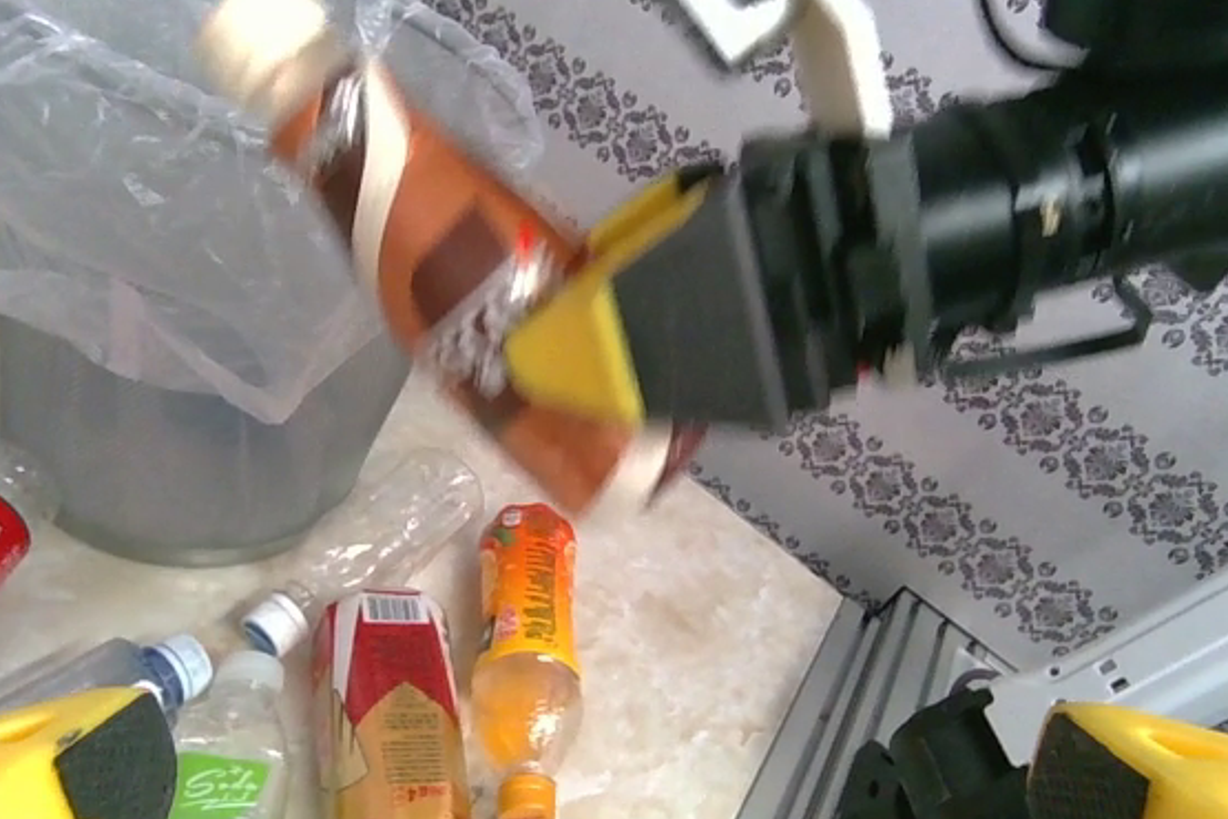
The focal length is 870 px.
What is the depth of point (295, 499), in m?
0.500
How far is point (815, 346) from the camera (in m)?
0.203
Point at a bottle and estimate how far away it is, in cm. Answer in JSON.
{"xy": [454, 249], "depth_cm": 21.5}
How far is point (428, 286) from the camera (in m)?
0.217
